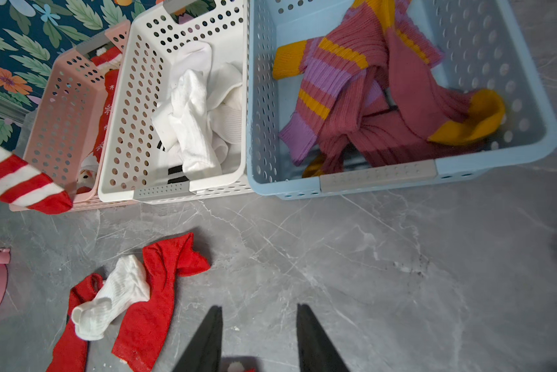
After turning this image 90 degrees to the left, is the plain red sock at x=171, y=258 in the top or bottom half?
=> Bottom.
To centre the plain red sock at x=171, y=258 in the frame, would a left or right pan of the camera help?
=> Left.
